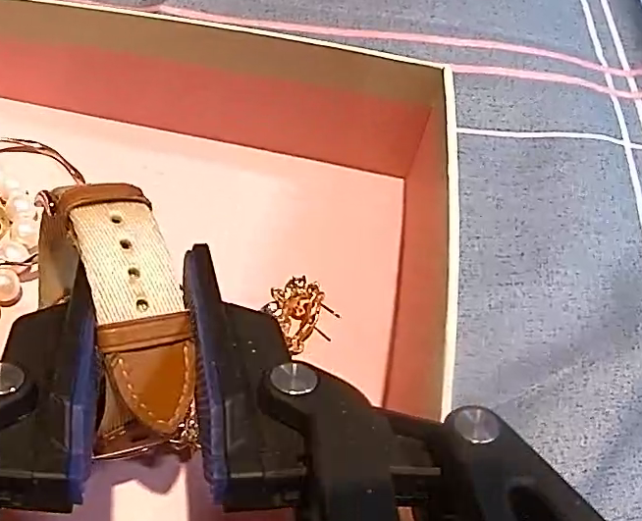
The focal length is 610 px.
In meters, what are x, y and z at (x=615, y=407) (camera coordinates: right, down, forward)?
(0.089, 0.047, 0.161)

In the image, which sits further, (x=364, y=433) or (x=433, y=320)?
(x=433, y=320)

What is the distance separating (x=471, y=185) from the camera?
205mm

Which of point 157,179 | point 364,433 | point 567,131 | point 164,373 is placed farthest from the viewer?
point 567,131

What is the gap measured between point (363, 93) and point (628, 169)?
0.118 meters

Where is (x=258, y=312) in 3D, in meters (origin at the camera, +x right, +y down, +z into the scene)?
(-0.010, 0.009, 0.102)

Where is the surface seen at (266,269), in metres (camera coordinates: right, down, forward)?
(-0.016, 0.003, 0.180)

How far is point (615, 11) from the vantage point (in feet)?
0.869

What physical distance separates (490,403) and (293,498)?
102 millimetres

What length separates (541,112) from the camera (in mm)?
225

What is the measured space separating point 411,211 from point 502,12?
0.127m

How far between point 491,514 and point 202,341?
0.169 ft

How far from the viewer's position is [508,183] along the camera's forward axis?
0.676 ft

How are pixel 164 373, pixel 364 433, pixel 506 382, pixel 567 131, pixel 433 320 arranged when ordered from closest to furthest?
1. pixel 364 433
2. pixel 164 373
3. pixel 433 320
4. pixel 506 382
5. pixel 567 131

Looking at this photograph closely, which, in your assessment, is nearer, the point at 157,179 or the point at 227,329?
the point at 227,329

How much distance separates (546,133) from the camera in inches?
8.64

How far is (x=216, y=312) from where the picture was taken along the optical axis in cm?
10.0

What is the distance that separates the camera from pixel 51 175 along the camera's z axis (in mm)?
183

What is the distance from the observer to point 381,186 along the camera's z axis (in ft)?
0.662

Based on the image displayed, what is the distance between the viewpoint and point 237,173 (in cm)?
19.6

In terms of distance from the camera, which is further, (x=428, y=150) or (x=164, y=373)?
(x=428, y=150)

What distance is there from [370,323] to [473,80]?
4.41 inches

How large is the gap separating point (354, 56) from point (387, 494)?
0.130 metres
